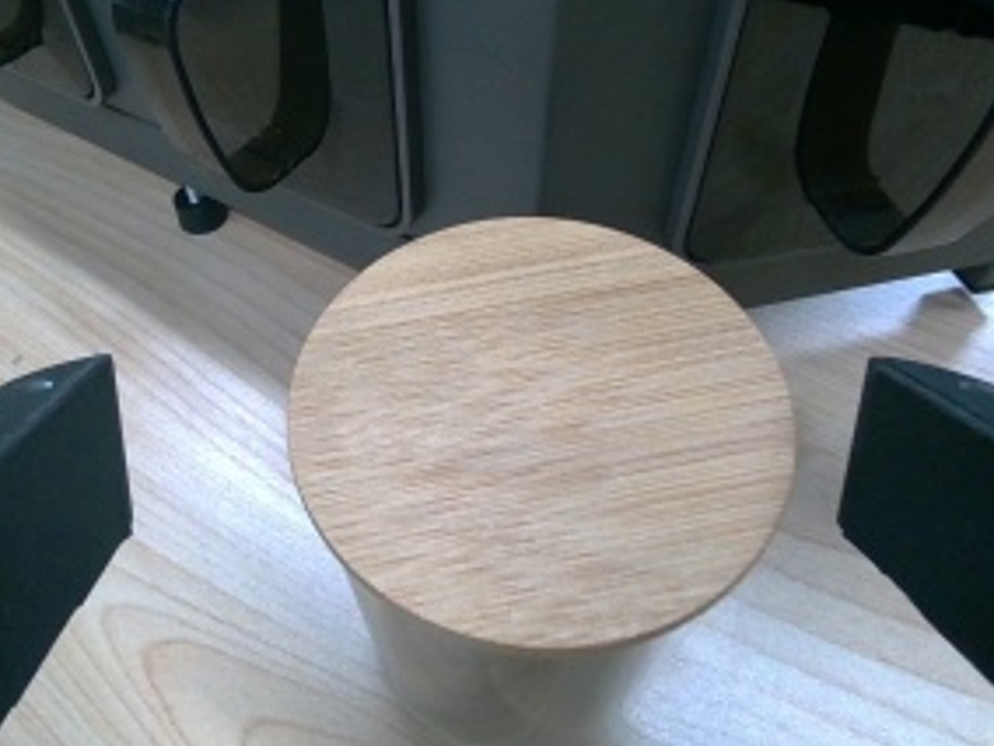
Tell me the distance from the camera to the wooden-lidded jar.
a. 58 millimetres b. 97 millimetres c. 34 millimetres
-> b
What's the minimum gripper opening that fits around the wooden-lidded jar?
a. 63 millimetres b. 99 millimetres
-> a
